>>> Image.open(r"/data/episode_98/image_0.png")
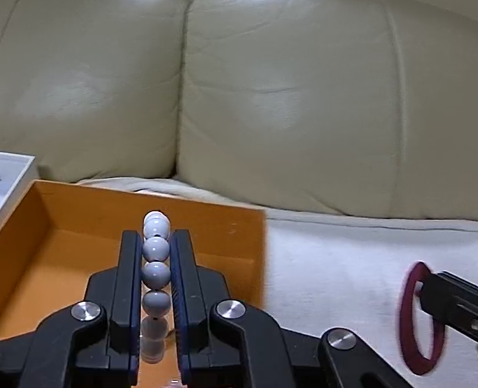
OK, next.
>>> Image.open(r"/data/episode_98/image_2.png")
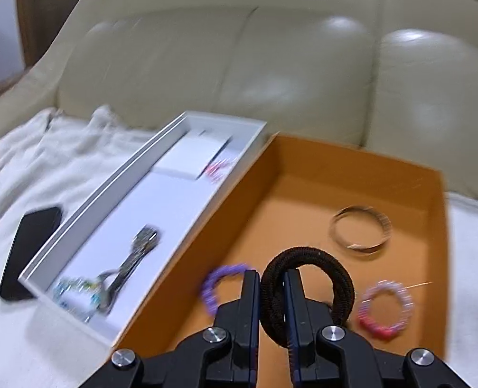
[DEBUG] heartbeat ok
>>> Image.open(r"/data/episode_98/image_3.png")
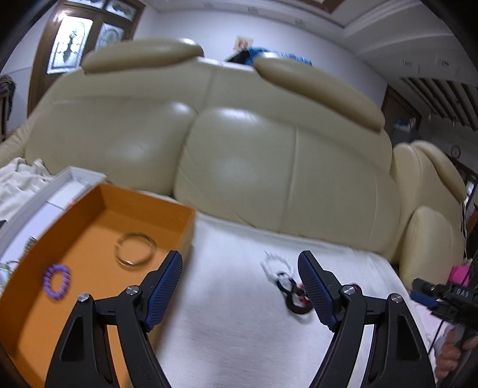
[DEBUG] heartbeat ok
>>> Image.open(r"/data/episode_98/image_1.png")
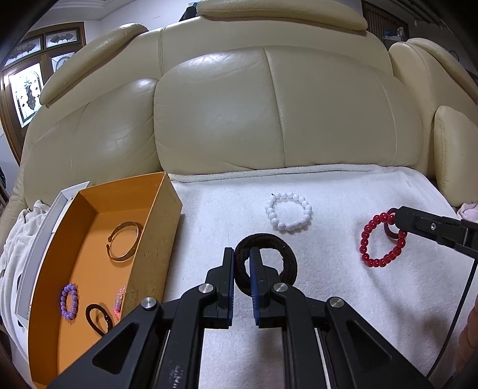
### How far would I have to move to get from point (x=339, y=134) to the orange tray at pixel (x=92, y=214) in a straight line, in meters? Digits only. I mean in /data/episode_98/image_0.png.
0.258

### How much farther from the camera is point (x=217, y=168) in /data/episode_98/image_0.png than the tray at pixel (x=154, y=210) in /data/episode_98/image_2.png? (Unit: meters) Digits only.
0.070

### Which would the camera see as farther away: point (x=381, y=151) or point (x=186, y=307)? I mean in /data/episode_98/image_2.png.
point (x=381, y=151)

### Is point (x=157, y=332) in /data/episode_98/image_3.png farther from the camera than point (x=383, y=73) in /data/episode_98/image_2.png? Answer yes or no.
No.

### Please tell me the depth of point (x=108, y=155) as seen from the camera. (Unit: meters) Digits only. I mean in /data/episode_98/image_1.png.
0.313

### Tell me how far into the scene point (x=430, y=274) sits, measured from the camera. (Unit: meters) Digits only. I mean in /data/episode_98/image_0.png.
0.154

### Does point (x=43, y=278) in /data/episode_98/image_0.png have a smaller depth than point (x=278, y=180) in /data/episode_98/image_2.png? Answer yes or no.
Yes.

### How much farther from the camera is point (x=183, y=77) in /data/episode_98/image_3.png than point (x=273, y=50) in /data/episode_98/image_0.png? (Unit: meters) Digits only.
0.064

